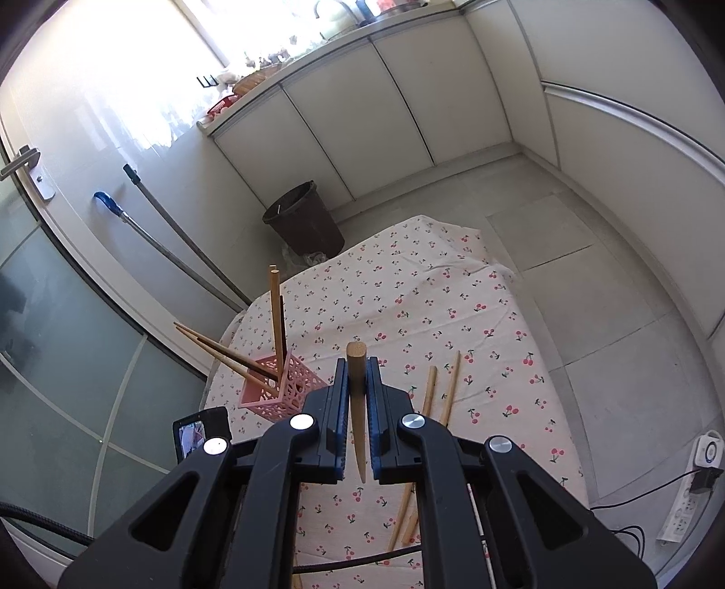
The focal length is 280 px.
Is the dark bin at column 300, row 217 less than 390 mm wide from edge to edge? True or false? -> True.
With the dark bin at column 300, row 217 as the reference, is the cloth at column 421, row 291 to its left or right in the image? -> Right.
From the camera's point of view, does the basket at column 298, row 379 need to move closer or farther to get to the dark bin at column 300, row 217? -> Farther.
Which direction, right or left, would a robot push the basket at column 298, row 379 to get it to the cloth at column 421, row 291? -> Right.
